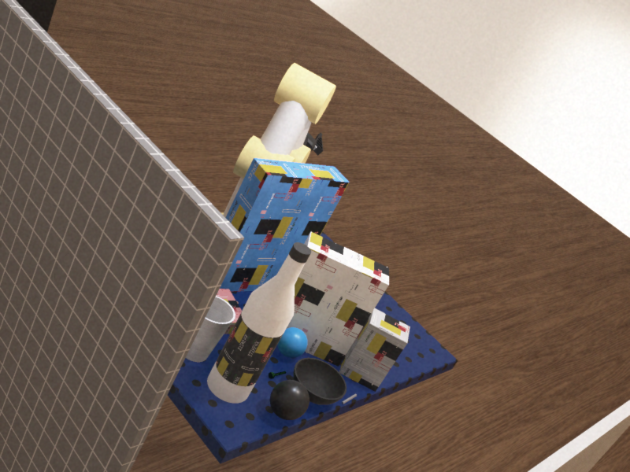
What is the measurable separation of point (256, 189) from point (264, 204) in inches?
1.41

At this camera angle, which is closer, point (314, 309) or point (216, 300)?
point (216, 300)

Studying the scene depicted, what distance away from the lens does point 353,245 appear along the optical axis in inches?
137.59

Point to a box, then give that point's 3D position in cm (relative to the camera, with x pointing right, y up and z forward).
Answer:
[335, 297], at (3.9, -11.4, 144.3)

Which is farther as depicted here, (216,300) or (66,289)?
(216,300)

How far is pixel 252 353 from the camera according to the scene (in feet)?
4.084

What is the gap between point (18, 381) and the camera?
3.717ft

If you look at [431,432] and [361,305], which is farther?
[431,432]

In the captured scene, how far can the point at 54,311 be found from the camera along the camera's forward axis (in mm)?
1055

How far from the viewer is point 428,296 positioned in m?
3.407

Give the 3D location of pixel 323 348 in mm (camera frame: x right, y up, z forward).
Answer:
(16, -217, 1498)

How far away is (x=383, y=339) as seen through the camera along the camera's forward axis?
1.449m

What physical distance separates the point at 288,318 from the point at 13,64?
0.545m

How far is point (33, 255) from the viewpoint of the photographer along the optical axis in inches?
42.45

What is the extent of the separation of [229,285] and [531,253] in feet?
10.350

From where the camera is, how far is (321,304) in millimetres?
1453

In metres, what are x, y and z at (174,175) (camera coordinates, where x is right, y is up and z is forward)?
(-0.158, 0.069, 0.880)

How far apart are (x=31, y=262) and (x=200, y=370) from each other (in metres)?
0.370
